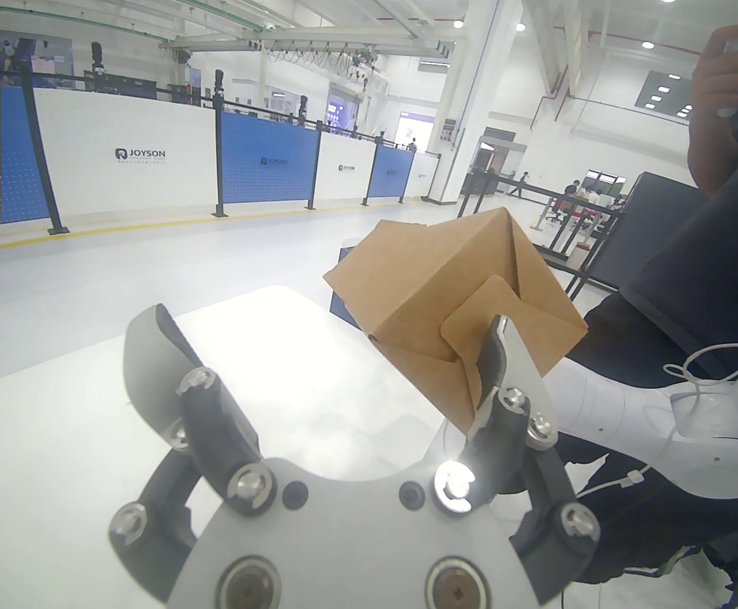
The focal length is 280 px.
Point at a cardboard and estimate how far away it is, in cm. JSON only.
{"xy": [426, 292], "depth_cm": 12.2}
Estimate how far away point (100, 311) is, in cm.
152.6
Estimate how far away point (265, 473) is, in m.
0.060
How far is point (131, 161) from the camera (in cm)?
238.1
